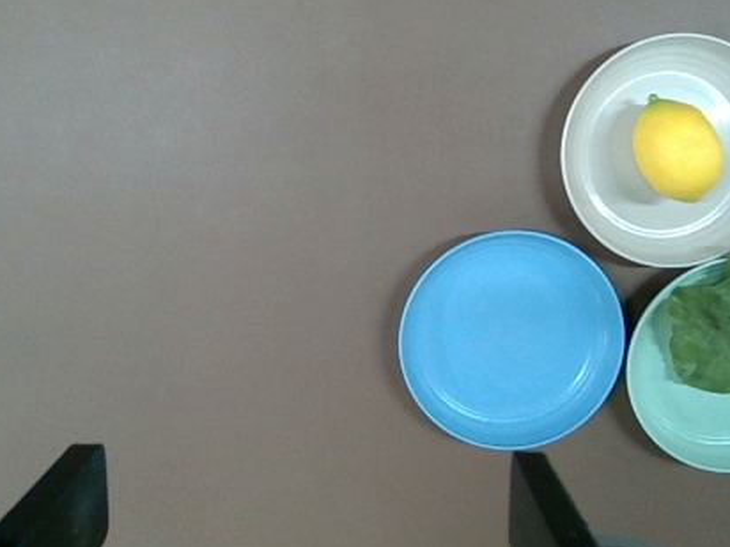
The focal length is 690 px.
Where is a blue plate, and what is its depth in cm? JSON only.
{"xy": [511, 333], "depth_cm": 61.7}
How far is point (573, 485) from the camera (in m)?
0.64
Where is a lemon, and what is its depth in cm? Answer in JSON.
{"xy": [679, 154], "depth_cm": 53.6}
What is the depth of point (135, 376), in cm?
63.3
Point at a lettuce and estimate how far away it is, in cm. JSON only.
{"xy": [727, 324], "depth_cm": 60.8}
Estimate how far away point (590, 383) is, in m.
0.61
